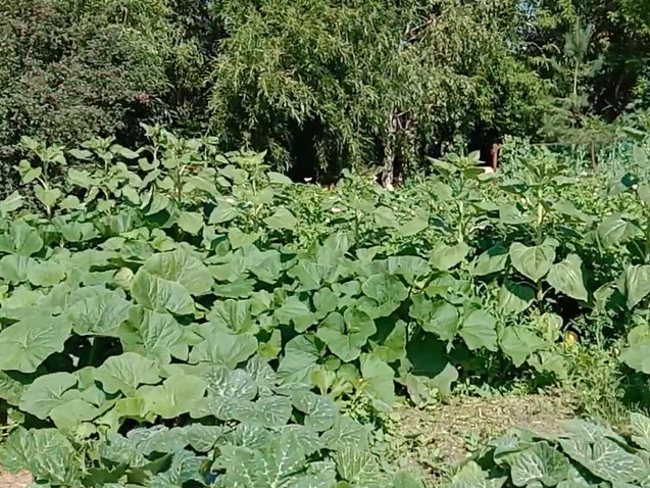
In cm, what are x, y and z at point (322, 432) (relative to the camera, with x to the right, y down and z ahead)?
(-1, 56, 273)

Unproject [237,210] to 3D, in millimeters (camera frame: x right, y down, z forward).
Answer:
(-436, -165, 4717)

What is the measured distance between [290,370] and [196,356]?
0.37m

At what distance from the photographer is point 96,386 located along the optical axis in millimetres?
3062

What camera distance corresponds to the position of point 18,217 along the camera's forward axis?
483 cm

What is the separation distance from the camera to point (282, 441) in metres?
2.36

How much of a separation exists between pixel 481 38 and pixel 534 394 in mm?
11906

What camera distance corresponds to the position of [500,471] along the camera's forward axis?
101 inches

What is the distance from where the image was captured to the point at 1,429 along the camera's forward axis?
11.1 ft

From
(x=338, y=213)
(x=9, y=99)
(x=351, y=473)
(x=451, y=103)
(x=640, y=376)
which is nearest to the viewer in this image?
(x=351, y=473)

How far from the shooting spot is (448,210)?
4.45 meters

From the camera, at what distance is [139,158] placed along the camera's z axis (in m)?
5.67

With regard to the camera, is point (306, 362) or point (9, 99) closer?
point (306, 362)

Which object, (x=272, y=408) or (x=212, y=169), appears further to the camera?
(x=212, y=169)

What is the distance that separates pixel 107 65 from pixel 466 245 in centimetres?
584

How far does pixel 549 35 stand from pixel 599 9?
1.16 m

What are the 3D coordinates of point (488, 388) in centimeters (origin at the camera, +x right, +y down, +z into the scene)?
(64, 57, 360)

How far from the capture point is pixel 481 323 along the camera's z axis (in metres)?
3.48

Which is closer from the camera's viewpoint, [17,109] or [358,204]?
[358,204]

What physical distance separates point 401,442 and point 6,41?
259 inches

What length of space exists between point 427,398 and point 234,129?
8148 mm

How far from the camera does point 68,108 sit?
27.0 ft

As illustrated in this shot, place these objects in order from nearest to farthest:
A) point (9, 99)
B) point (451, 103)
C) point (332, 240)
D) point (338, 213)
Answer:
point (332, 240) → point (338, 213) → point (9, 99) → point (451, 103)
